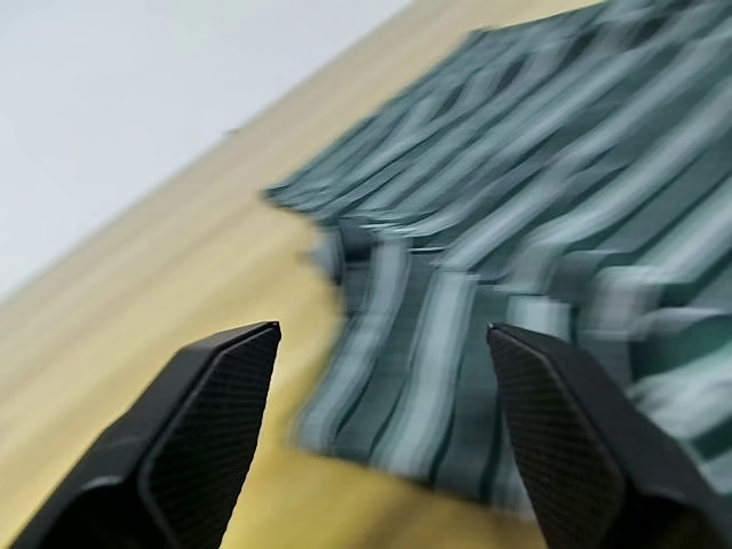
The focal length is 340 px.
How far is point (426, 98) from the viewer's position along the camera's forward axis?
33.7cm

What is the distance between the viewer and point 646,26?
238 mm

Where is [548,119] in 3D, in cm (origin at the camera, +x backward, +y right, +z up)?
(-22.3, 11.2, 11.3)

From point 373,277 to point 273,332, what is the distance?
0.319 feet

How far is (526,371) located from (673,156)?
0.511 feet

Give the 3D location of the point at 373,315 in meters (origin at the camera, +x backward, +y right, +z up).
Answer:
(-0.170, 0.000, -0.010)

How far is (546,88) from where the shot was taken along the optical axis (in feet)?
0.827

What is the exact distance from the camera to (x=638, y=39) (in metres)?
0.235

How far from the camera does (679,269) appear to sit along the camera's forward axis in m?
0.120

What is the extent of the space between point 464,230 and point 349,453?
122 mm

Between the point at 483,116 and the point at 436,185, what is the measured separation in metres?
0.088

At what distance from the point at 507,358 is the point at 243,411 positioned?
0.063 metres

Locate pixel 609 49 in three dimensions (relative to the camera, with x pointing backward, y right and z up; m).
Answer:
(-0.245, 0.168, 0.176)

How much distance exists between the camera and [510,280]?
0.150 metres

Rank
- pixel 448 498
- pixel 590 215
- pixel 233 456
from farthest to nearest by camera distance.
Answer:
pixel 590 215 > pixel 448 498 > pixel 233 456

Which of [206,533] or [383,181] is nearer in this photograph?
[206,533]

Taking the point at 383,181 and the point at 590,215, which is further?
the point at 383,181

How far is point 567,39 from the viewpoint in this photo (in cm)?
28.2

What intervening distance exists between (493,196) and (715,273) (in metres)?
0.104

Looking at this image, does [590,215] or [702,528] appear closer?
[702,528]

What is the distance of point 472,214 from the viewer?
18.9 centimetres

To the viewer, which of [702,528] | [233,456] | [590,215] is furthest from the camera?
[590,215]

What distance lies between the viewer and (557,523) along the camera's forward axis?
0.212 ft
